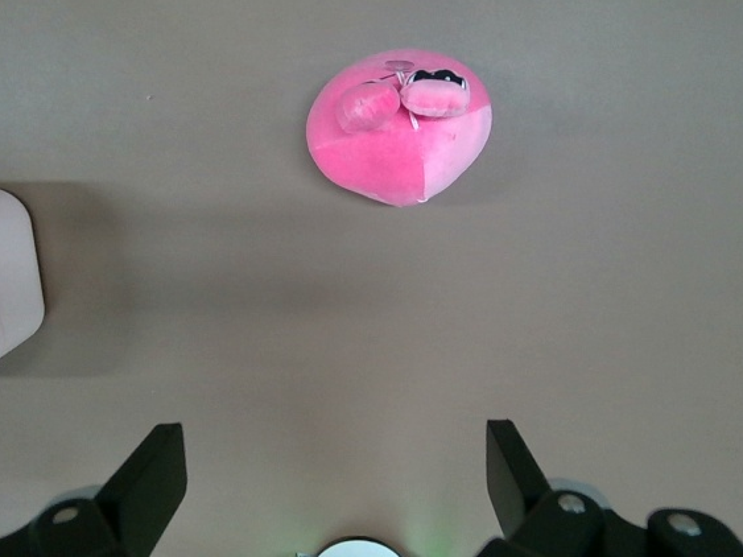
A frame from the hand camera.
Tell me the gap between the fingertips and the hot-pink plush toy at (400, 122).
32 centimetres.

